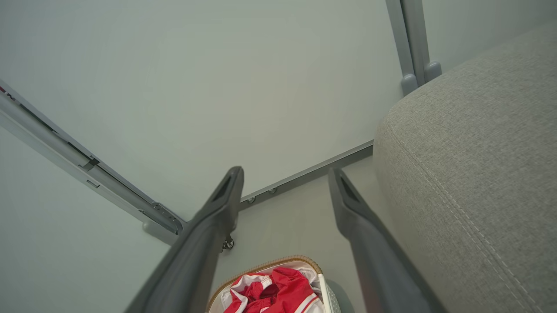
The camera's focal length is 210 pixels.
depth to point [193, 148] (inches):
27
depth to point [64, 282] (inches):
18
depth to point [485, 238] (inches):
7
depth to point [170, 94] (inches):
23
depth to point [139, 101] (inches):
23
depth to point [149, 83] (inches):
22
